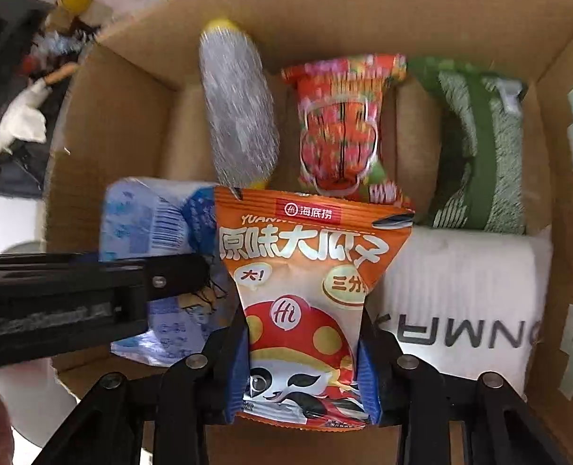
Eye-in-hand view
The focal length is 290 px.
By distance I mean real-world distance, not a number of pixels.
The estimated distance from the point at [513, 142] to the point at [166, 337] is 7.9 inches.
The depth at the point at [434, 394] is 2.4 inches.
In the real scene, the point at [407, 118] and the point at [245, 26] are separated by 4.8 inches, point to point.
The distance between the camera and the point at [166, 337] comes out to 5.1 inches.
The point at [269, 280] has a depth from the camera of 3.9 inches.
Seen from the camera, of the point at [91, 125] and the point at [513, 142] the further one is the point at [91, 125].
